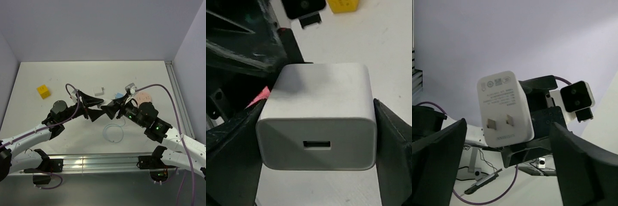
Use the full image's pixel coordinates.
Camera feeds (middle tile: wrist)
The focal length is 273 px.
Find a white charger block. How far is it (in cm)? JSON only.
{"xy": [317, 92], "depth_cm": 13.2}
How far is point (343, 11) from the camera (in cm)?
63.1
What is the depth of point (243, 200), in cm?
10.3
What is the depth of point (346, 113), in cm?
11.6
